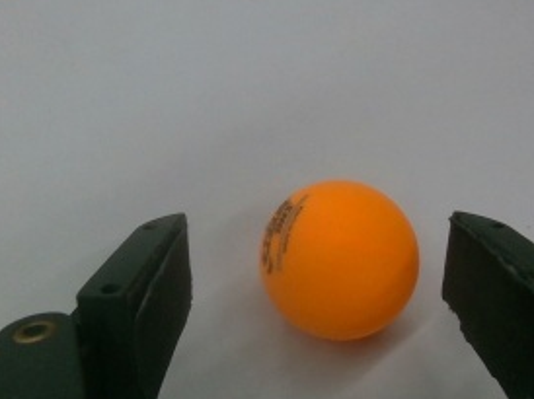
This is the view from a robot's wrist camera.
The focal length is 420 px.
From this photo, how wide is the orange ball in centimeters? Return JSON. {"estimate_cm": 3.7}
